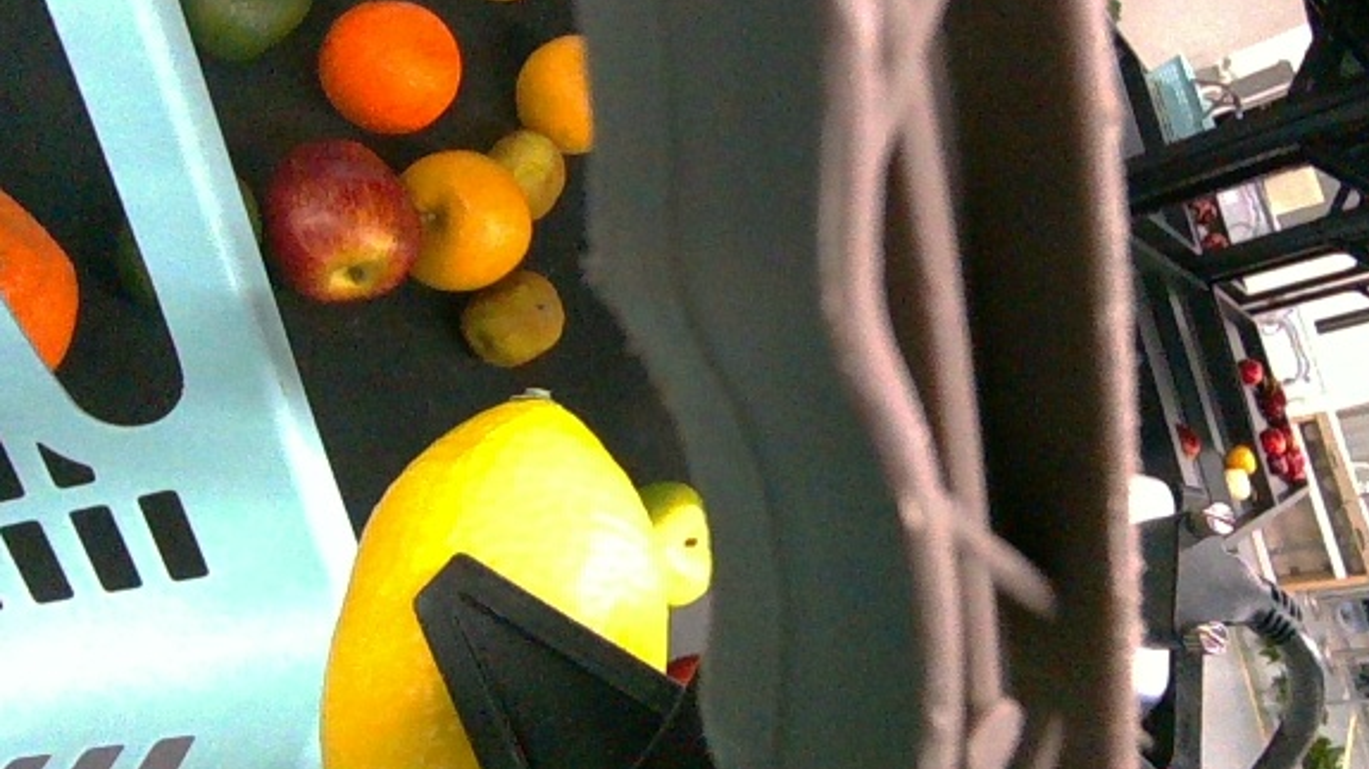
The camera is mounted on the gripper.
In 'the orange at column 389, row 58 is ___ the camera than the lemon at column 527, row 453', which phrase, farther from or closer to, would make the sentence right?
farther from

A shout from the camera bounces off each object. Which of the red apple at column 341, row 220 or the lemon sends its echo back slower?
the red apple

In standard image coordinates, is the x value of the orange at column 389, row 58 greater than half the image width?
no

